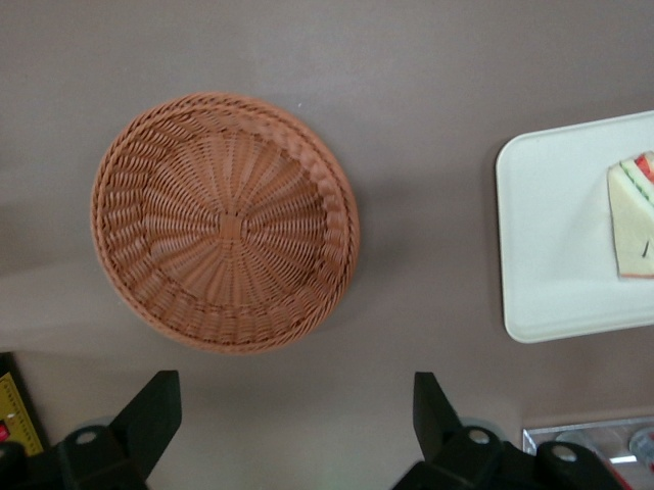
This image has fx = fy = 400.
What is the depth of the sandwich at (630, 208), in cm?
50.2
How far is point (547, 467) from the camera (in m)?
0.092
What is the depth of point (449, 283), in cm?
50.3
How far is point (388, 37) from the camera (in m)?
0.419
